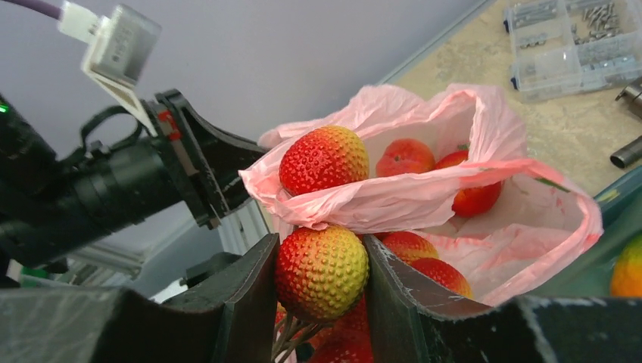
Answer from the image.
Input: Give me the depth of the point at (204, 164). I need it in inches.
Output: 9.5
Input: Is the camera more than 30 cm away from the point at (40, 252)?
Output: no
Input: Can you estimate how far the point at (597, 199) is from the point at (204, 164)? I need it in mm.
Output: 334
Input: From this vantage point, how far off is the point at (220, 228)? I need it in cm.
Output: 61.6
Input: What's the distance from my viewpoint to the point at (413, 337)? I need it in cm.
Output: 6.3
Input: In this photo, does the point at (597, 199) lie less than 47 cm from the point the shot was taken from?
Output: yes
